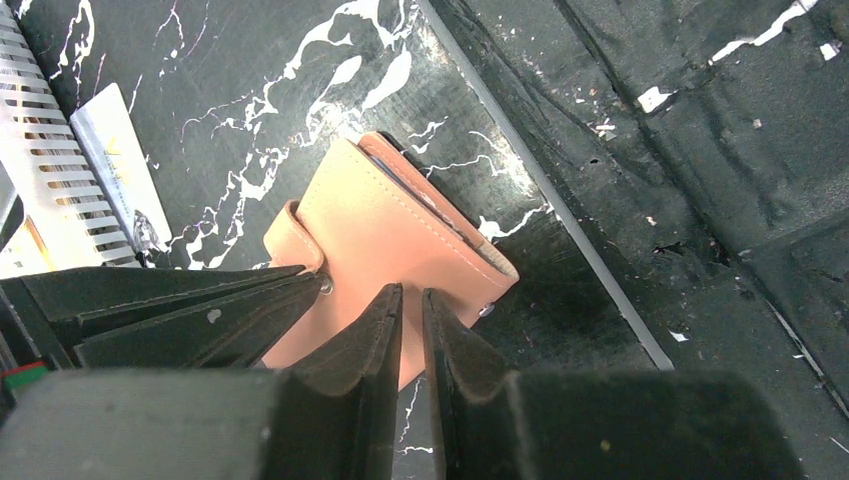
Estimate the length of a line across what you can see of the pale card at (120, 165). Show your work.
True span ~ 8.9 cm
Edge pixels: (92, 99), (157, 250)
Span in the image = sqrt((157 - 92)**2 + (250 - 99)**2) = 164 px
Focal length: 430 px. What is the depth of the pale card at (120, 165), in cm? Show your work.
Depth = focal length * true span / span in the image = 430 * 8.9 / 164 = 23.3 cm
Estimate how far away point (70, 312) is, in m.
0.106
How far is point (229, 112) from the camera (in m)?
0.191
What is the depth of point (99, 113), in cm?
23.3
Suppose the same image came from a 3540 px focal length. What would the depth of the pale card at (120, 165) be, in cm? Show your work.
Depth = focal length * true span / span in the image = 3540 * 8.9 / 164 = 192.1 cm
